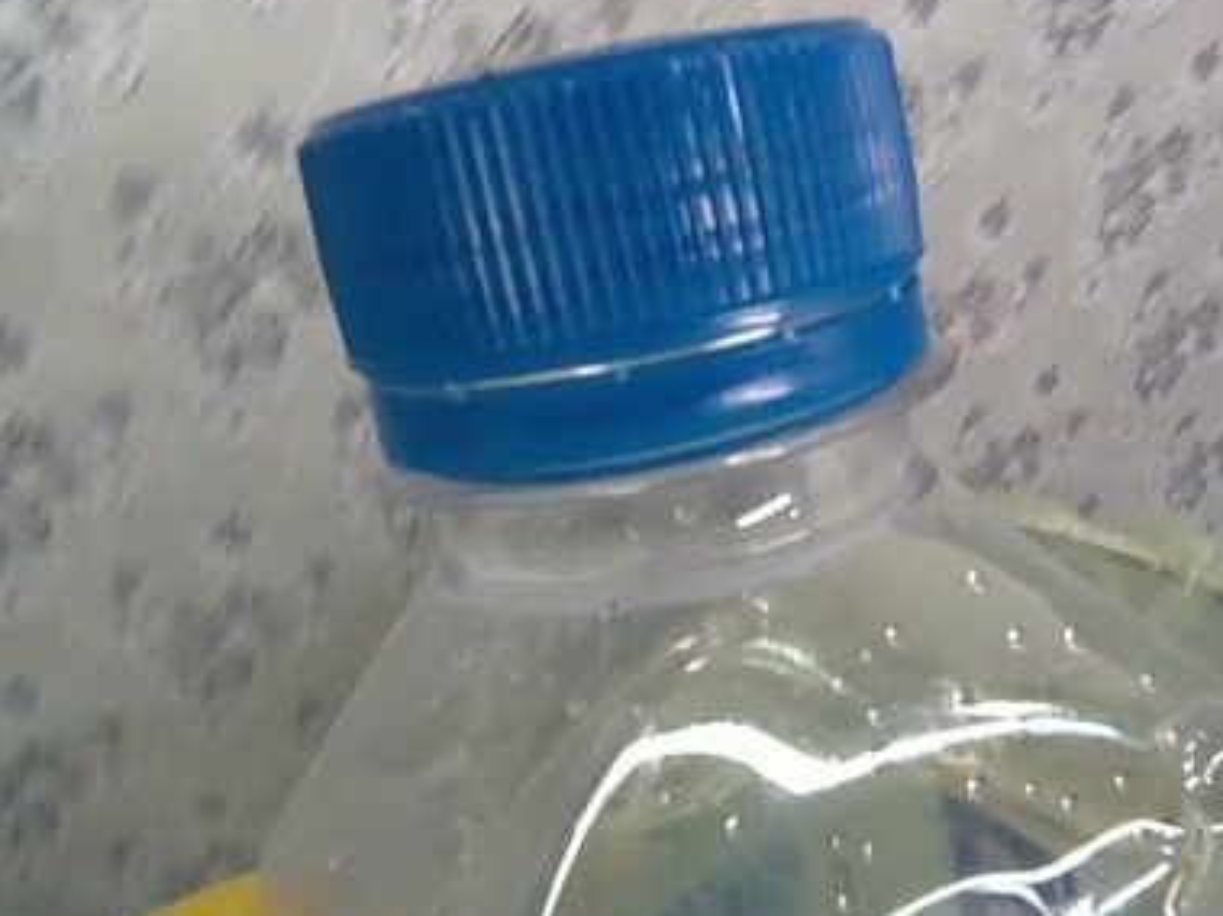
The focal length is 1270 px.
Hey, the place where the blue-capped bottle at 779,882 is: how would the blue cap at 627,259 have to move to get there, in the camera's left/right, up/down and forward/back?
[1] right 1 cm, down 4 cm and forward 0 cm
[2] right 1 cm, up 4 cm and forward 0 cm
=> [1] right 1 cm, down 4 cm and forward 0 cm
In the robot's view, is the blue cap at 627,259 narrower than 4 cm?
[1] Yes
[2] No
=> [1] Yes
